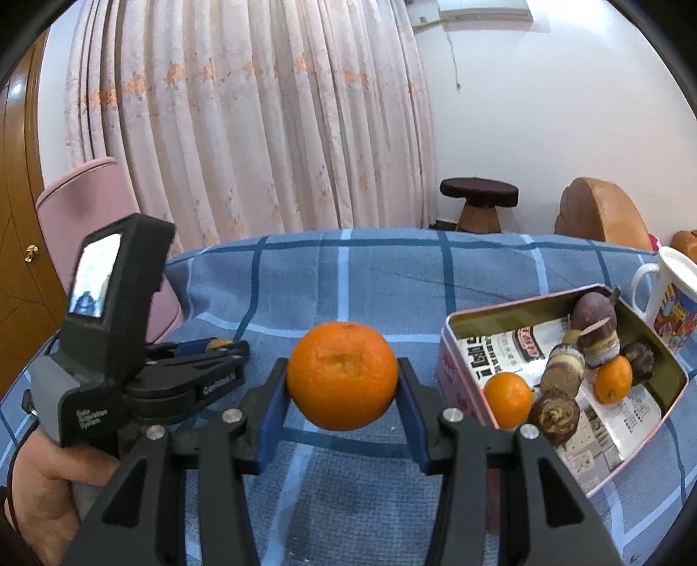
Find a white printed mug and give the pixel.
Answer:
(673, 301)

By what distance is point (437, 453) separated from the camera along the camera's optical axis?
0.063 m

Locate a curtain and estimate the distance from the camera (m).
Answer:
[262, 131], 0.949 m

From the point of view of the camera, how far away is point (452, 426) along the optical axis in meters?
0.068

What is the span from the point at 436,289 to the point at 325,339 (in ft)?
0.578

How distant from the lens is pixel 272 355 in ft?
0.756

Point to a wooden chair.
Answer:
[597, 218]

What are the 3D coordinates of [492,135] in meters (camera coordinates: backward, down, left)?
(-1.687, -1.392, -1.307)

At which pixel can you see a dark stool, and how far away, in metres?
(479, 200), 1.624 metres

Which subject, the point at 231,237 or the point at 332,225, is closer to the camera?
the point at 231,237

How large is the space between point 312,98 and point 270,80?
22.8 centimetres

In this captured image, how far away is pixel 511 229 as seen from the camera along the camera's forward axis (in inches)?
79.77

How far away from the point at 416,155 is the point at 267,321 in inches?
82.96

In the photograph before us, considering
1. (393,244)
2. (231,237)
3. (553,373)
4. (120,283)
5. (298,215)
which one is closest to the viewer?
(120,283)

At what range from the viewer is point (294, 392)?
9.7 centimetres

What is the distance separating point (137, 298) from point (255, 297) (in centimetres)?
20.3

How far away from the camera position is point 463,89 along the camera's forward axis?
159.1 cm

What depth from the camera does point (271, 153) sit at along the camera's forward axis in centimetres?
106.3

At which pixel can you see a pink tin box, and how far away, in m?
[453, 353], 0.154 m

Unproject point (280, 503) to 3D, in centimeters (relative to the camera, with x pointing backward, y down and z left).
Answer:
(-11.8, 11.9, 3.4)

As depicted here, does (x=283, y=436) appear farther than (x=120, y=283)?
Yes

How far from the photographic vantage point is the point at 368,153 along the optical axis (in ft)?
4.869
